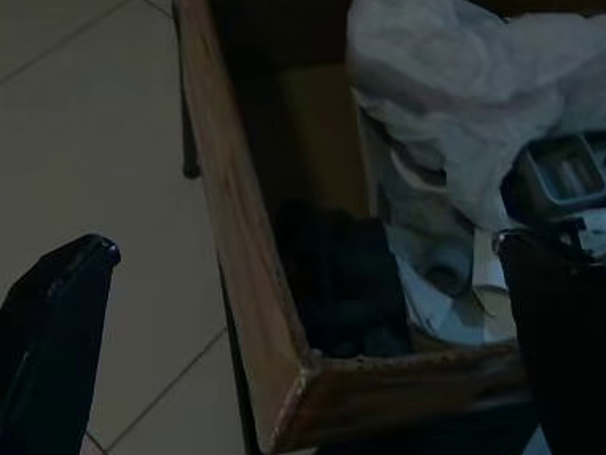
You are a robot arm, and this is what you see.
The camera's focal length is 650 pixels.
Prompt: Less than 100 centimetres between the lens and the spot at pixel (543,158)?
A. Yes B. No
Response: A.

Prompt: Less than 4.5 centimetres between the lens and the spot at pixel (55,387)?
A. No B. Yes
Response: A.

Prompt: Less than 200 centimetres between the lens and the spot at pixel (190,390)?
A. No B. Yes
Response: B.

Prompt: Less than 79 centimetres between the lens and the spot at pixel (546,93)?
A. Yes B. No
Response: A.

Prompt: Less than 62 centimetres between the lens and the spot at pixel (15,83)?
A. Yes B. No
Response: B.

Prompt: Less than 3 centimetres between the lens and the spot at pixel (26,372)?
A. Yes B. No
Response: B.

